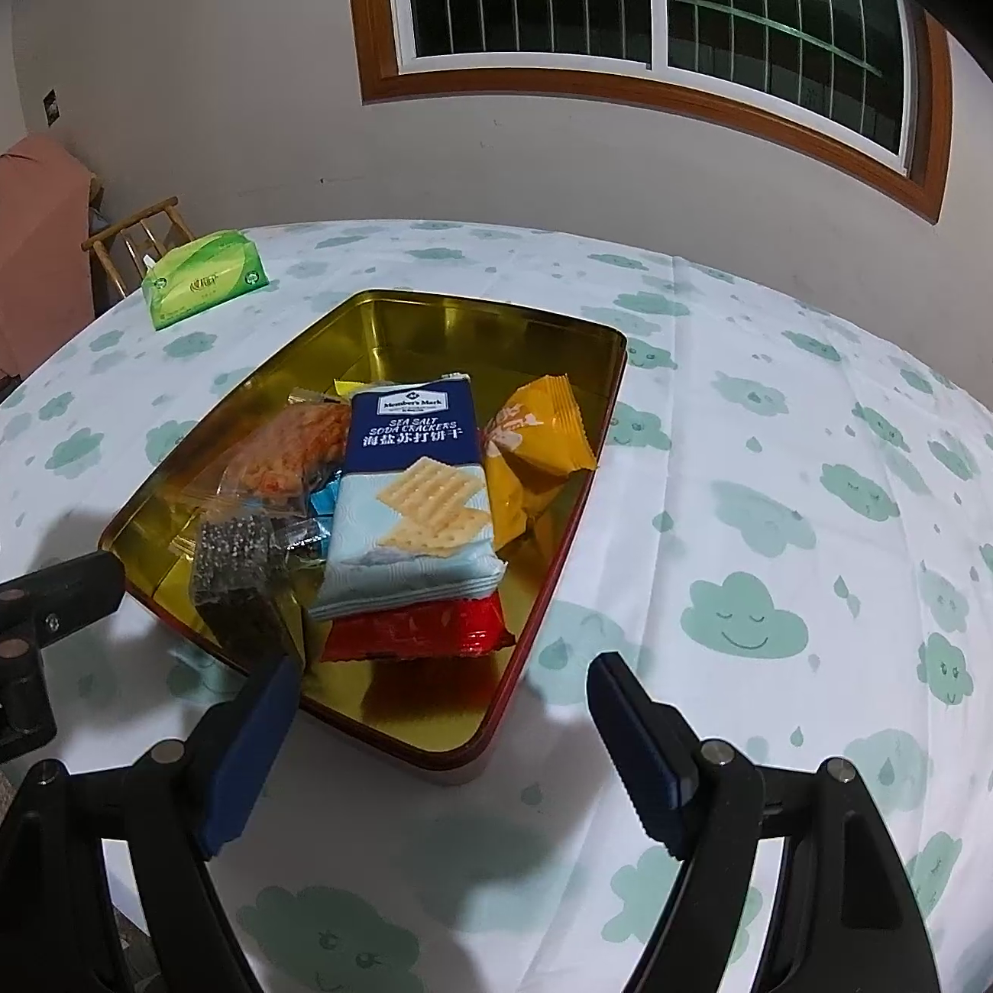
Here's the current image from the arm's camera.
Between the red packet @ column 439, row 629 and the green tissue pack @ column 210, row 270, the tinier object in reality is the red packet.
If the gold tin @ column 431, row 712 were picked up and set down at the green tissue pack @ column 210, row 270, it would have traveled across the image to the left.
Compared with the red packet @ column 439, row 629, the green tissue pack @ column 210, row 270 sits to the left in the photo.
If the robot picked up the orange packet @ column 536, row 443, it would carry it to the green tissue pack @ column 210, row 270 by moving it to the left in the frame.
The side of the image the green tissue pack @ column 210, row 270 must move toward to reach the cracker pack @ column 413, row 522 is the right.
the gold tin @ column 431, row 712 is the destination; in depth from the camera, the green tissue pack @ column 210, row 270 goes closer
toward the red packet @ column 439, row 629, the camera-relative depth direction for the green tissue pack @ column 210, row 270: closer
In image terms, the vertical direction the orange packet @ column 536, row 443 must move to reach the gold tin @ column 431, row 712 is down.
